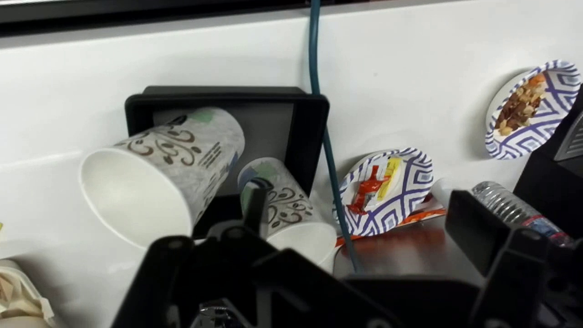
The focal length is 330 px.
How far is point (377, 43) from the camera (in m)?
0.359
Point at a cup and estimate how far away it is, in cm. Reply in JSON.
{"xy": [152, 178], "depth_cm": 21.6}
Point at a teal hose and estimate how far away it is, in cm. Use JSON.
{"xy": [314, 69], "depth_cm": 33.0}
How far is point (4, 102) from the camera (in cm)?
27.5
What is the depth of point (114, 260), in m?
0.399
